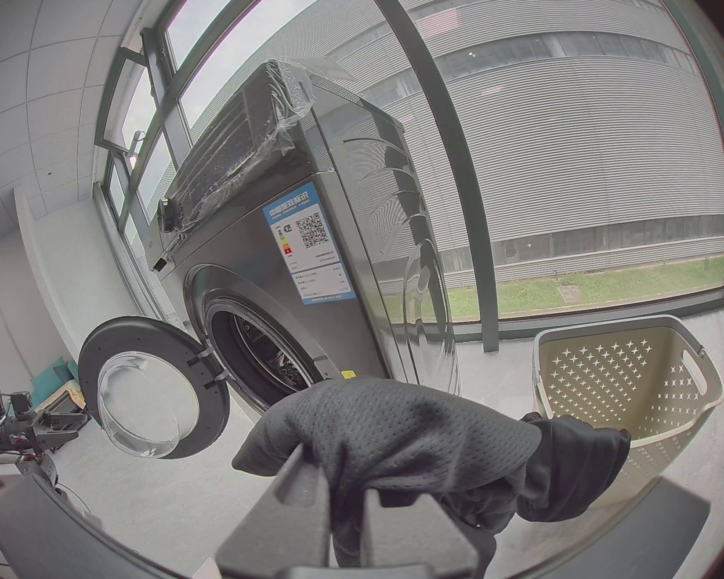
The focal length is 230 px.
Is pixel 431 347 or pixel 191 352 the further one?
pixel 191 352

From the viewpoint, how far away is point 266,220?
0.215 meters

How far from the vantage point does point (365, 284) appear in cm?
21.5

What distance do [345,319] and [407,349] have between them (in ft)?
0.327

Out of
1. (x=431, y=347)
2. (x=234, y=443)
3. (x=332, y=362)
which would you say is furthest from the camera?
(x=234, y=443)

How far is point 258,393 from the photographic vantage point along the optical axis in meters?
0.507

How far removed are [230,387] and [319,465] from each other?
652mm

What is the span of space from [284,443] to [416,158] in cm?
92.6

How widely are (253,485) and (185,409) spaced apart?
0.419 metres

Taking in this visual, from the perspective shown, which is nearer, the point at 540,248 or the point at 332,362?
the point at 332,362

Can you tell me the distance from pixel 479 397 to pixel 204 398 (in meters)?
0.860

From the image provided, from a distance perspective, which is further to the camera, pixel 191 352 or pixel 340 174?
pixel 191 352

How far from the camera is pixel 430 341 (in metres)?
0.382

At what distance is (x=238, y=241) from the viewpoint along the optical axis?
0.815 ft

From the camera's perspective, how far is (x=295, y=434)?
7.5 centimetres

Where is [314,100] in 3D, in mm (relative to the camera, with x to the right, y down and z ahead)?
(-40, -177, 174)

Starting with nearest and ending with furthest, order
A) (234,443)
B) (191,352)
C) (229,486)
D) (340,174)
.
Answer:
(340,174) → (191,352) → (229,486) → (234,443)

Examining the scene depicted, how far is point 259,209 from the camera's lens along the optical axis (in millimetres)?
212

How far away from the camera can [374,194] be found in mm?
261

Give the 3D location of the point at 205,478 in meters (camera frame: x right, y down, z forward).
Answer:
(-0.616, 0.767, 0.612)

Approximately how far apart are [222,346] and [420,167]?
0.875 metres

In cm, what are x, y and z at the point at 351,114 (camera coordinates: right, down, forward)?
(-0.8, -21.7, 24.3)

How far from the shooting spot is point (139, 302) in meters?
2.669
